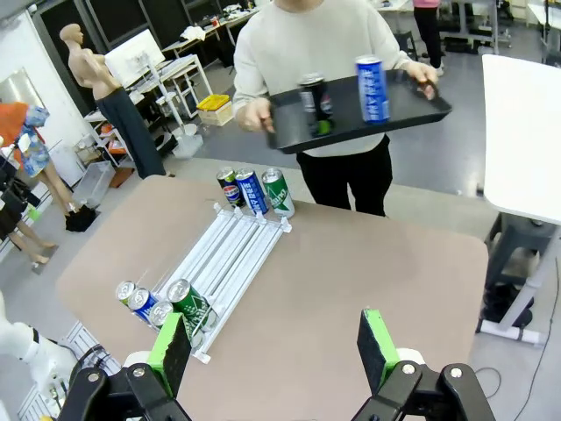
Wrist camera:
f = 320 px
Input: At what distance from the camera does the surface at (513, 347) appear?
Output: 1.15m
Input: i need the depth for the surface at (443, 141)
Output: 2.22m
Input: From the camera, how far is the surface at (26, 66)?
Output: 2.73m
